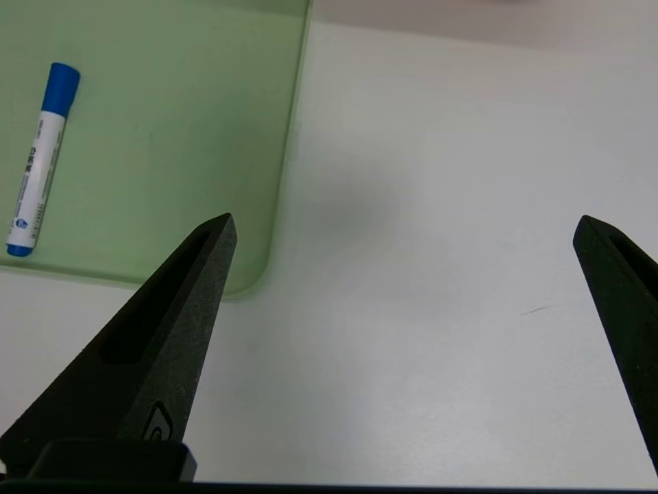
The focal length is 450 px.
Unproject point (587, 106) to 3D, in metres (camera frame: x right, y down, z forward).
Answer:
(0.205, -0.112, 0.336)

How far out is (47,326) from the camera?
1.122 feet

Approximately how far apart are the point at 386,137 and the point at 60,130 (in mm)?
245

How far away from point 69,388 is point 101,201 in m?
0.313

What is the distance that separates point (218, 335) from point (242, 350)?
0.021 meters

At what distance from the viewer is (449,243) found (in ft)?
1.085

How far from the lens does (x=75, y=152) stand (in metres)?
0.354

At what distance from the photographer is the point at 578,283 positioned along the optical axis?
32.1 centimetres

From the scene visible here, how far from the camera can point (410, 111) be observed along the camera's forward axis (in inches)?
13.55

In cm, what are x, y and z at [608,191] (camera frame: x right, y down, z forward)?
(21.7, -4.3, 32.7)

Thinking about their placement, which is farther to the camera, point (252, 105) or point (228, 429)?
point (252, 105)

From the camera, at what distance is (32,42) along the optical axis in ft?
1.200

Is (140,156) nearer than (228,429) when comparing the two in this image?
No

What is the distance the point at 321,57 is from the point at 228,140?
9.9 centimetres

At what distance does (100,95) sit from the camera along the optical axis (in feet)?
1.174

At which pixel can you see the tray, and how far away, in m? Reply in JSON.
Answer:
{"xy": [183, 102], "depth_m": 0.354}

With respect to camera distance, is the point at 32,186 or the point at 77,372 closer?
the point at 77,372

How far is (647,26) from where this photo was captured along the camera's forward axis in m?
0.341
